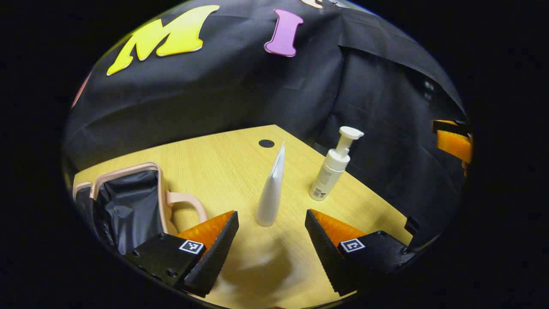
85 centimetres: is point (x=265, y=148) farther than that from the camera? No.
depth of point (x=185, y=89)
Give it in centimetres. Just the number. 29.6
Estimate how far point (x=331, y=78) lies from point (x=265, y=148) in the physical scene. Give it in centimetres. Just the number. 60.7
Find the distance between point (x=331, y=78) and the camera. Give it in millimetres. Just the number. 595
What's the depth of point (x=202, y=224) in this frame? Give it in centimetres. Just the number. 9.7
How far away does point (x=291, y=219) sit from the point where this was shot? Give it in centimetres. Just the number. 23.0
